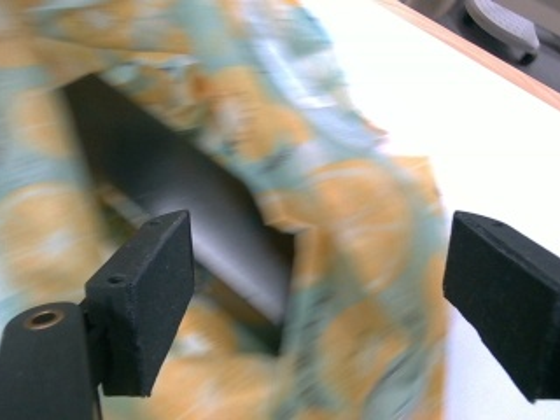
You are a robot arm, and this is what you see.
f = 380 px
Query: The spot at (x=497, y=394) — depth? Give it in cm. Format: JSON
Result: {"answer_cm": 20.9}
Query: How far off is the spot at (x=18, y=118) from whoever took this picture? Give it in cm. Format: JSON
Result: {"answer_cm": 20.2}
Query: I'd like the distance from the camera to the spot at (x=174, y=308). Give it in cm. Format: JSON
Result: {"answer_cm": 8.7}
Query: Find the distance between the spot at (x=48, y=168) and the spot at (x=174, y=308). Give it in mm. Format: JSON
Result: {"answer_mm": 148}
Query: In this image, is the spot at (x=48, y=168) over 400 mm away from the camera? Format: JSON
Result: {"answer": false}
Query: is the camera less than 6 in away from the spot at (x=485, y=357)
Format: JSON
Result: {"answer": false}
